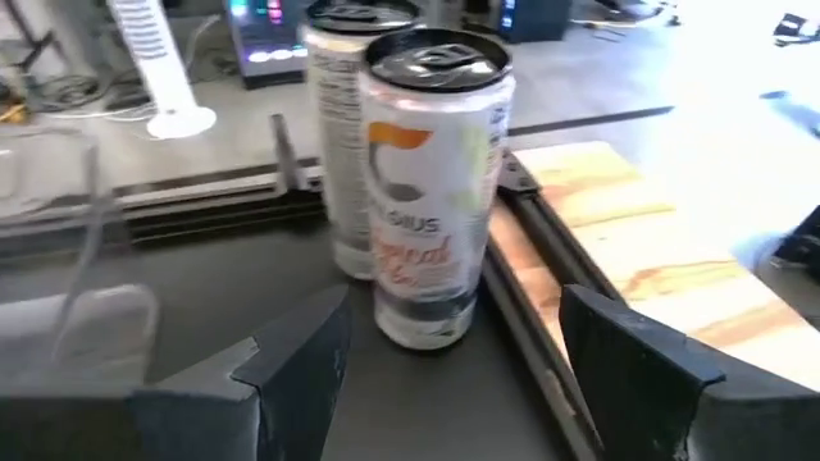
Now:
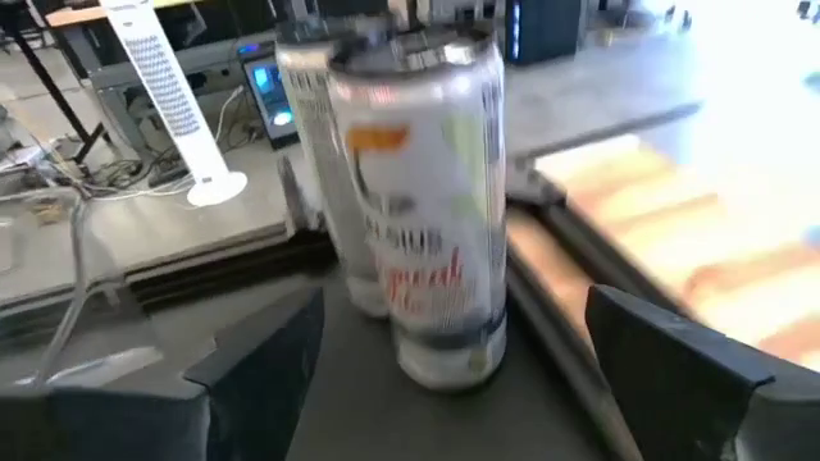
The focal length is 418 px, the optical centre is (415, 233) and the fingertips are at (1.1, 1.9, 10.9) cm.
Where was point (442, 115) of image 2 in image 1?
[457, 127]
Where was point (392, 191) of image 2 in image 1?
[404, 182]
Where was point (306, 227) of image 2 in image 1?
[296, 187]
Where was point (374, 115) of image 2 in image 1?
[398, 117]
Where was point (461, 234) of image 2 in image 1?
[455, 224]
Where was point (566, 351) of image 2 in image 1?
[523, 327]
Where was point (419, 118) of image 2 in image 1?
[438, 127]
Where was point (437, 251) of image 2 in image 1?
[432, 236]
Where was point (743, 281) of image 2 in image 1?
[678, 286]
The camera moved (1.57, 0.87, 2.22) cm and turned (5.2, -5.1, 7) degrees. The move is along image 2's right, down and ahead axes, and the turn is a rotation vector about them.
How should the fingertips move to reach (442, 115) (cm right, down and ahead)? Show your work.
In image 1: (457, 127)
Lens distortion: small
With the camera's turn undone = (457, 127) rotated by (-5.2, 5.1, -7) degrees = (483, 159)
Parallax in y = 159 - 115 = 44 px
Pixels from centre = 159 - 233 = -74 px
Depth = (focal length * move down - pixels from centre * move ahead) / parallax = (418 * 0.87 - (-74) * 2.22) / 44 = (363.66 - (-164.28)) / 44 = 527.94 / 44 = 12.0 cm
Right of the camera = (x - centre x) * depth / focal length = (442 - 415) * 12.0 / 418 = 0.8 cm
Down from the camera = (y - centre y) * depth / focal length = (115 - 233) * 12.0 / 418 = -3.4 cm
Offset = (right, down, depth) - fingertips = (0.8, -3.4, 12.0) - (1.1, 1.9, 10.9) = (-0.3, -5.3, 1.1) cm
Would closing now pinch that exact spot? no
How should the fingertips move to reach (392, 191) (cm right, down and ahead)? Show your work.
In image 1: (404, 182)
Lens distortion: small
With the camera's turn undone = (404, 182) rotated by (-5.2, 5.1, -7) degrees = (437, 220)
Parallax in x = 437 - 392 = 45 px
Pixels from centre = 437 - 415 = 22 px
Depth = (focal length * move right - pixels from centre * move ahead) / parallax = (418 * 1.57 - 22 * 2.22) / 45 = (656.26 - 48.84) / 45 = 607.42 / 45 = 13.5 cm
Right of the camera = (x - centre x) * depth / focal length = (392 - 415) * 13.5 / 418 = -0.7 cm
Down from the camera = (y - centre y) * depth / focal length = (191 - 233) * 13.5 / 418 = -1.4 cm
Offset = (right, down, depth) - fingertips = (-0.7, -1.4, 13.5) - (1.1, 1.9, 10.9) = (-1.8, -3.3, 2.6) cm
Would closing now pinch that exact spot? no
